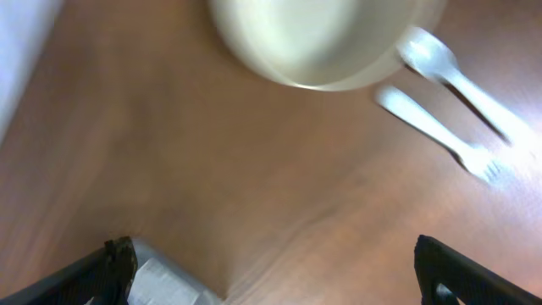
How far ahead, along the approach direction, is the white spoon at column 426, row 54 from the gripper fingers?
Roughly 20.9 centimeters.
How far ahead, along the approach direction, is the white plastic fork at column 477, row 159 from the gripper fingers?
Roughly 18.4 centimeters.
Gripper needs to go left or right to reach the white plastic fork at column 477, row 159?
Right.
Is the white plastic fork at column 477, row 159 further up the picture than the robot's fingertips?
Yes.
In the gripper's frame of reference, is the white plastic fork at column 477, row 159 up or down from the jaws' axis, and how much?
5.4 centimeters down.
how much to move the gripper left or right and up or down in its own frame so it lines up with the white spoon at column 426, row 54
15.2 centimeters to the right; 4.7 centimeters up.
